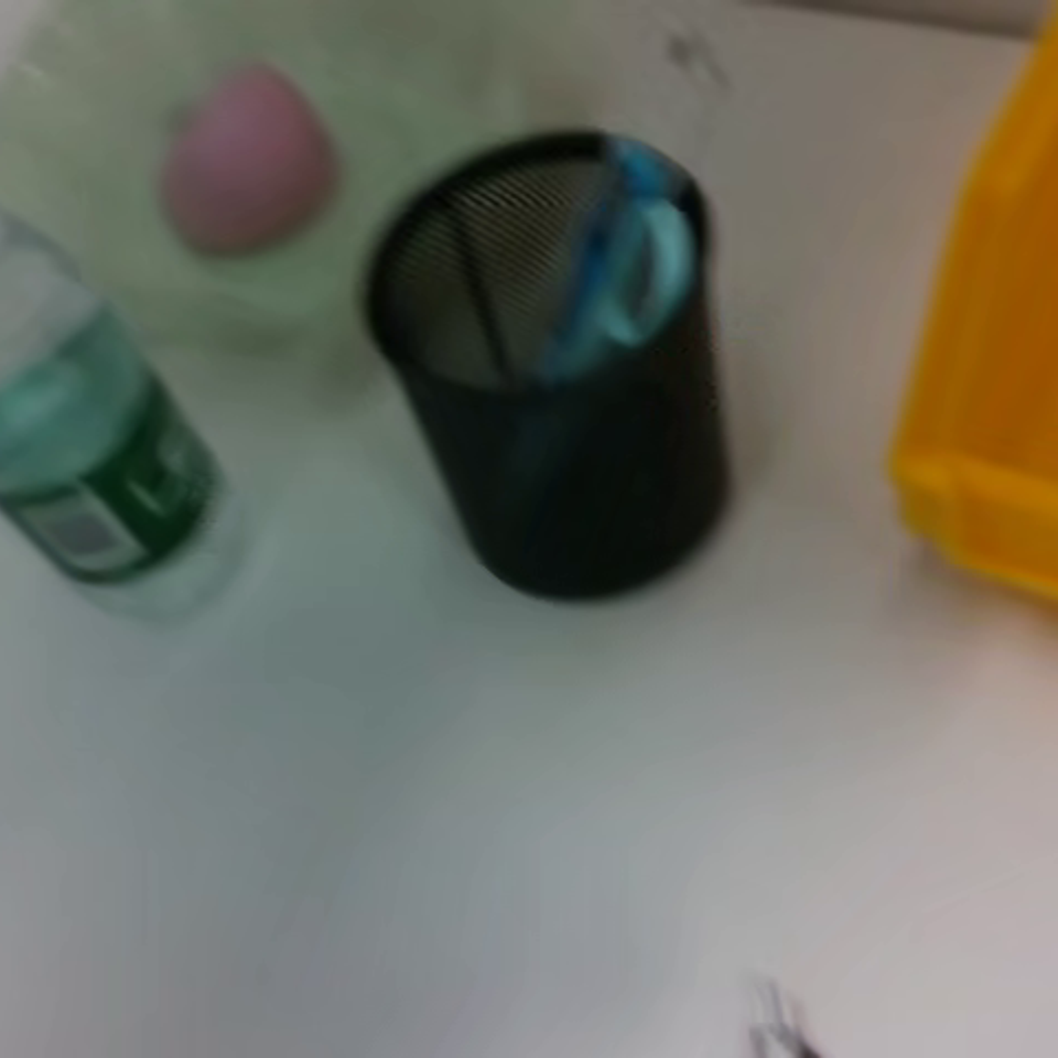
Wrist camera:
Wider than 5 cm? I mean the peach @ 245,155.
Yes
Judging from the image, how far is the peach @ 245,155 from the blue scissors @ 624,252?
Estimated: 18.1 cm.
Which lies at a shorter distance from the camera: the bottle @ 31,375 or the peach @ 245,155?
The bottle, it seems.
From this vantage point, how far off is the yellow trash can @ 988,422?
That's 33.3 cm.
